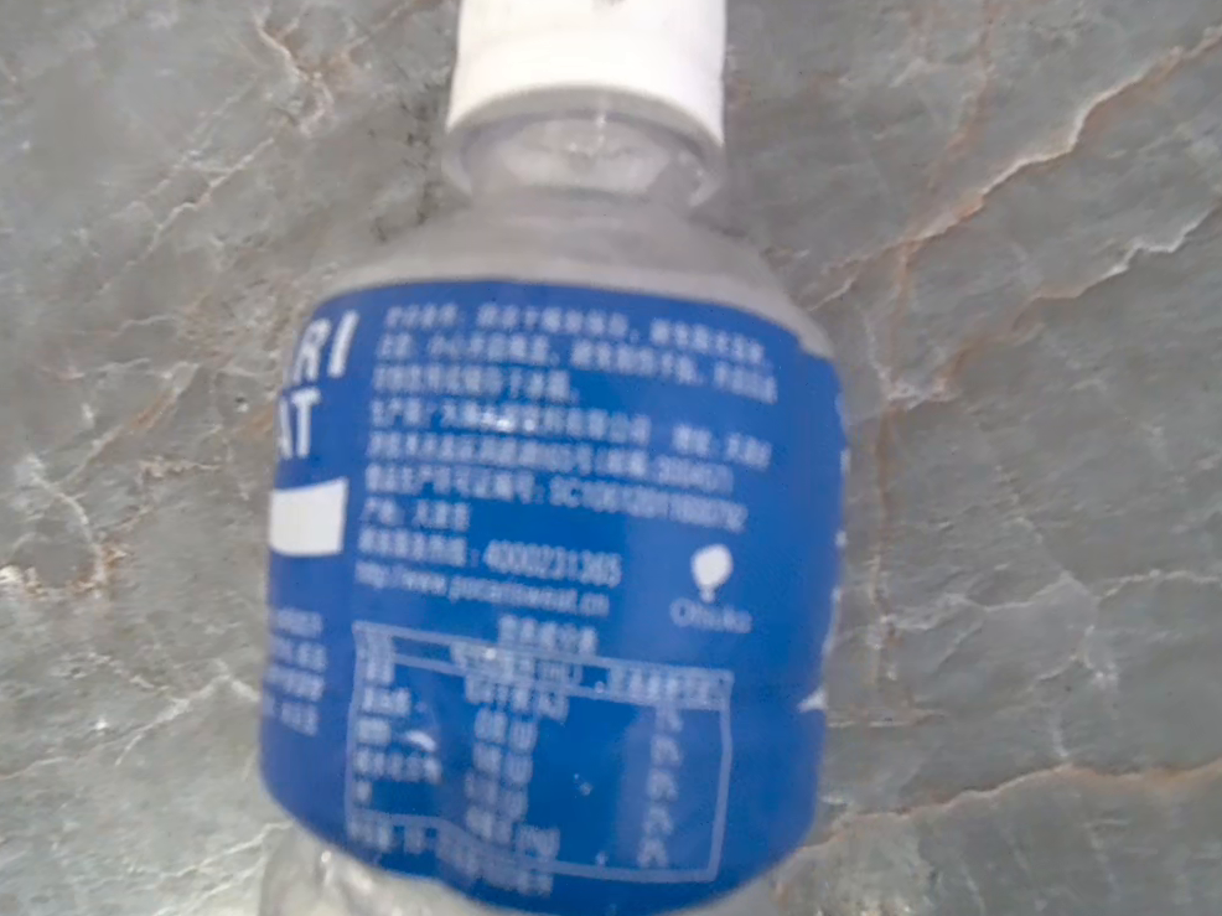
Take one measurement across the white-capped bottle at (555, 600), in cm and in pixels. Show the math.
Real size: about 5.1 cm
Endpoints: (271, 591), (833, 609)
Apparent size = sqrt((833 - 271)^2 + (609 - 591)^2) = 562 px
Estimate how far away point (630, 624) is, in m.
0.064
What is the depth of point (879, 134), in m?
0.138
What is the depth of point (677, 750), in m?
0.066
